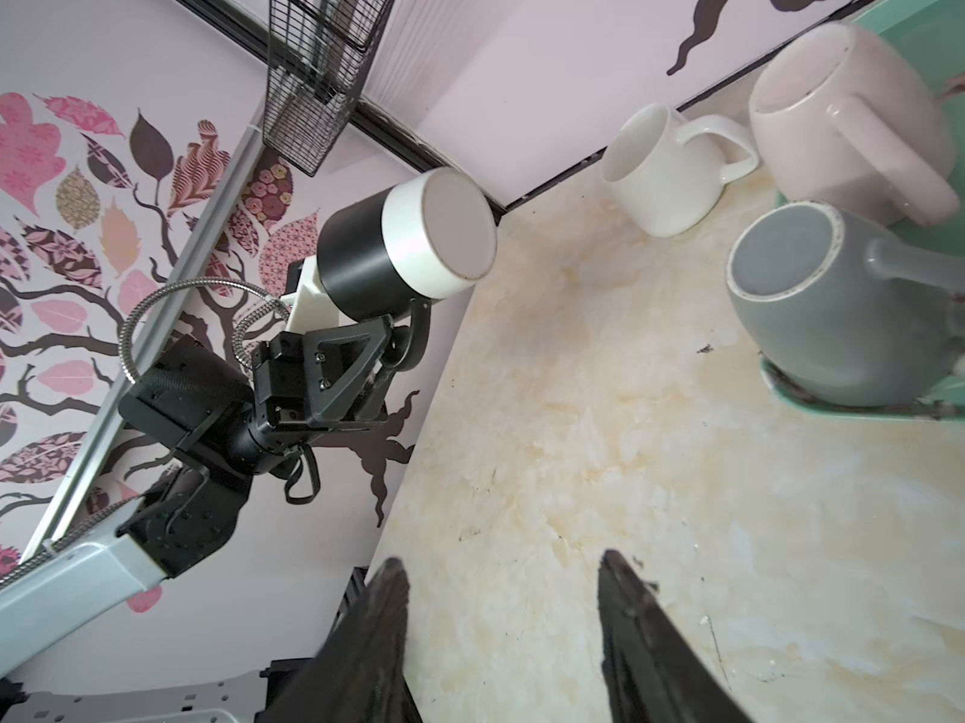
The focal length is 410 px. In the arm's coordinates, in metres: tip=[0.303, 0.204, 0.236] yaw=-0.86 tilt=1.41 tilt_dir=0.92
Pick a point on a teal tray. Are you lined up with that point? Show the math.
Teal tray: pixel (952, 34)
Going straight down, the gripper lands at: (875, 695)
Gap right in the image: about 0.241 m
Gap up in the image: about 0.287 m
Image right, in the arm's axes = (cos(yaw), sin(yaw)) = (cos(-0.86), sin(-0.86)) = (0.652, -0.758)
Image up, in the arm's axes = (-sin(yaw), cos(yaw)) = (0.758, 0.652)
Move = gap right * image right + gap up * image up = 0.241 * (0.652, -0.758) + 0.287 * (0.758, 0.652) = (0.375, 0.004) m
Target = tip + move = (0.303, 0.204) + (0.375, 0.004) = (0.678, 0.208) m
Distance to move = sqrt(0.375^2 + 0.004^2) = 0.375 m
Lined up (within 0.02 m)? 0.375 >= 0.02, so no
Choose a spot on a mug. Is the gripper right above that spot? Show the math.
Mug: pixel (667, 172)
Going straight down, the gripper lands at: (875, 695)
Gap right in the image: about 0.070 m (measured in the arm's xy plane; from this camera angle, the point appears left of the landing spot)
Gap up in the image: about 0.321 m
Image right, in the arm's axes = (cos(yaw), sin(yaw)) = (cos(-0.86), sin(-0.86)) = (0.652, -0.758)
Image up, in the arm's axes = (-sin(yaw), cos(yaw)) = (0.758, 0.652)
Move = gap right * image right + gap up * image up = 0.070 * (0.652, -0.758) + 0.321 * (0.758, 0.652) = (0.289, 0.156) m
Target = tip + move = (0.303, 0.204) + (0.289, 0.156) = (0.592, 0.360) m
Distance to move = sqrt(0.289^2 + 0.156^2) = 0.328 m
Lined up (within 0.02 m)? 0.328 >= 0.02, so no
